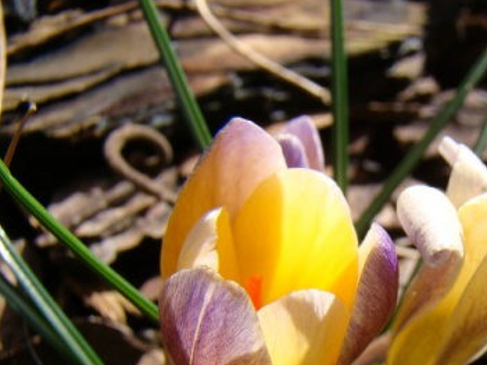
Prompt: Not the pixel distance, the real one: how far is the purple-tipped petal at x=221, y=182 from the crocus flower at x=262, y=287? (in millimetres)
Response: 16

Prompt: What's the distance from my viewpoint to the purple-tipped petal at x=221, y=182? (in millimetres)
Response: 138

